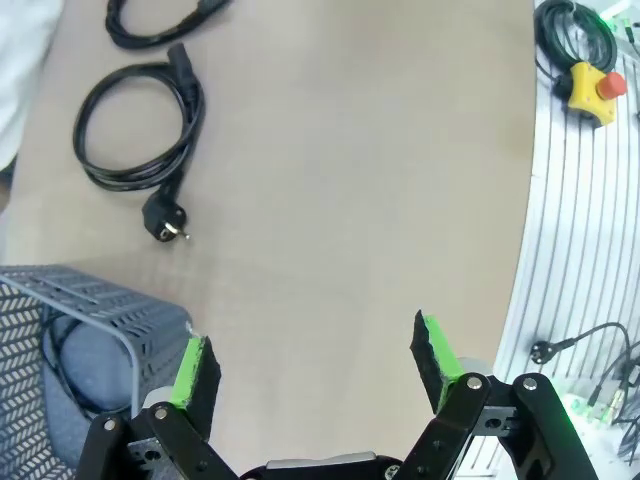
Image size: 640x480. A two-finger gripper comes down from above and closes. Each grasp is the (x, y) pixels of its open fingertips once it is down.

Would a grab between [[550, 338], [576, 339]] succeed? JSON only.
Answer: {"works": false, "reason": "finger_hits_object"}

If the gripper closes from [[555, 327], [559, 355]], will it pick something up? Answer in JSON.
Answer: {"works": true}

